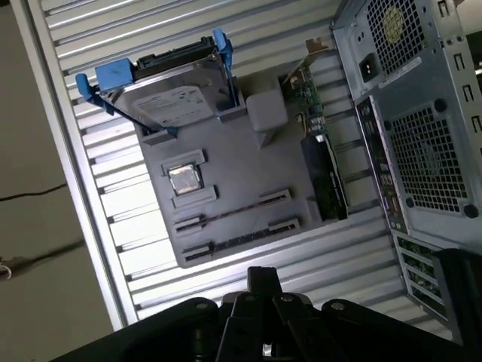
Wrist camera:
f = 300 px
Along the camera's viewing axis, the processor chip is 363 millimetres out.
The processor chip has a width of 36 millimetres.
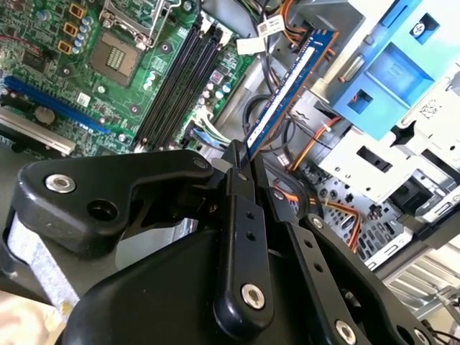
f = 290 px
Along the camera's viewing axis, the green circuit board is 270 millimetres out.
